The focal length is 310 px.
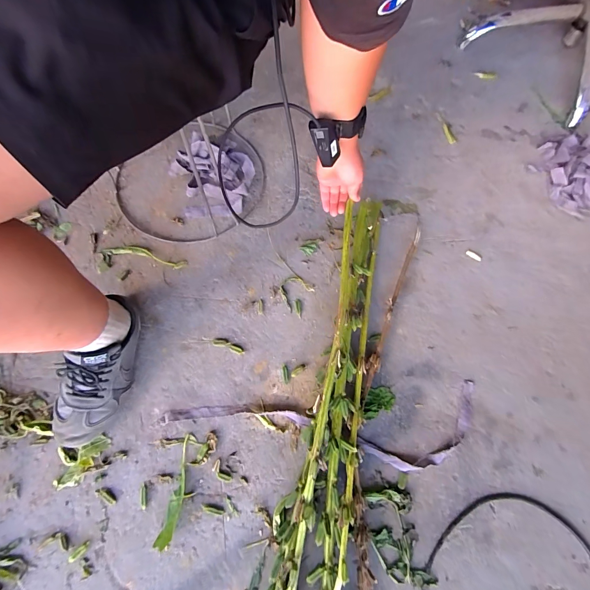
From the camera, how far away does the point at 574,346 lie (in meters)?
0.640

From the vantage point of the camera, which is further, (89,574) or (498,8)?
(498,8)

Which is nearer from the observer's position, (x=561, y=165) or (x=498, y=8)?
(x=561, y=165)

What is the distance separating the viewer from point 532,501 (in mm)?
542

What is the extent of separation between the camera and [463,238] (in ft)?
2.307

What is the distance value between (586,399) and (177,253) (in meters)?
0.867

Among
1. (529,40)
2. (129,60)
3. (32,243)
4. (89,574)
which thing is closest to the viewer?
(129,60)

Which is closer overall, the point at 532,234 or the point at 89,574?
the point at 89,574

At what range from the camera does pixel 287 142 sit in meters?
0.765

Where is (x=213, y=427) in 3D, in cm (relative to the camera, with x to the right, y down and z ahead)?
(-14.8, 23.9, 56.7)

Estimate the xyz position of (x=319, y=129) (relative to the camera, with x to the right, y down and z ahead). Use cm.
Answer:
(3.4, -22.5, 42.7)

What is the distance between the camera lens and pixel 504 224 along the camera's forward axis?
72.0 centimetres

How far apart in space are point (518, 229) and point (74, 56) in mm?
828

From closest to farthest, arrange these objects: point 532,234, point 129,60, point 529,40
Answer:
1. point 129,60
2. point 532,234
3. point 529,40

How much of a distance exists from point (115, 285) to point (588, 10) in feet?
4.547

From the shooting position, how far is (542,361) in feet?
2.066

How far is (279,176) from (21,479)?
2.472ft

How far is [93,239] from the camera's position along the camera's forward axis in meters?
0.678

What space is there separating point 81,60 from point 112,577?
67.1 centimetres

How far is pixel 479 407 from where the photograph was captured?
59.1cm

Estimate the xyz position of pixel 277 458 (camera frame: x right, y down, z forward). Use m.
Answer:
(-0.032, 0.288, 0.553)

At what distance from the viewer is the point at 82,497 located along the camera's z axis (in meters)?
0.516

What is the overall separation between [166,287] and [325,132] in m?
0.431
